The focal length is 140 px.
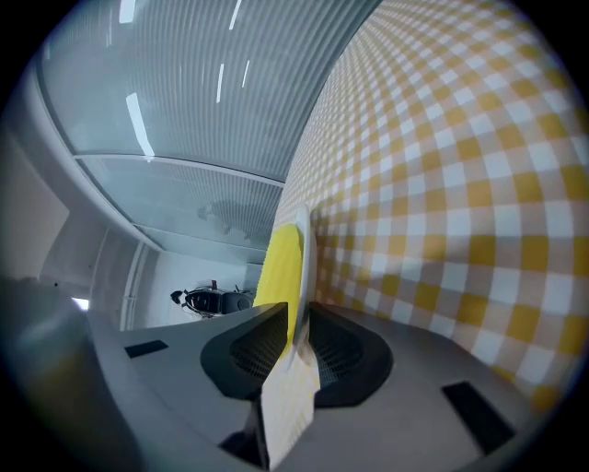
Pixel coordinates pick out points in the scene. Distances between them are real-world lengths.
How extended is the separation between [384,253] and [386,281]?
0.052 ft

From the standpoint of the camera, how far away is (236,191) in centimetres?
76.1

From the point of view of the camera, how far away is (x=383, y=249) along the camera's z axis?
74mm

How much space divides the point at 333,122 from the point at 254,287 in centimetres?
229.5

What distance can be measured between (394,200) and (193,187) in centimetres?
97.6

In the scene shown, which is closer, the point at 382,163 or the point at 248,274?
the point at 382,163

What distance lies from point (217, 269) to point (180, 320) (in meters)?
1.202

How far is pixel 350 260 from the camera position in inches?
3.87

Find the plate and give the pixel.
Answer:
(307, 254)

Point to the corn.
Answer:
(279,269)

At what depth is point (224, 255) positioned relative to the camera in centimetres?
197.9

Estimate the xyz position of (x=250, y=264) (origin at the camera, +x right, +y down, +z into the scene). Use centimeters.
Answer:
(-73.5, 48.0, 221.8)

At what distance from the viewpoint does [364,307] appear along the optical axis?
0.083 m

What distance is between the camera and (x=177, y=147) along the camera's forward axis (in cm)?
47.0

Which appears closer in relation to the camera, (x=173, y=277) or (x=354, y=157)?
(x=354, y=157)

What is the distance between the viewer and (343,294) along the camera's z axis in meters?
0.096

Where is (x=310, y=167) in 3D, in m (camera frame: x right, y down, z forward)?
(0.027, -0.118, 0.228)

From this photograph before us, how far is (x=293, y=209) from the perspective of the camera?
28.5cm

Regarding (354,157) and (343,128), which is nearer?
(354,157)
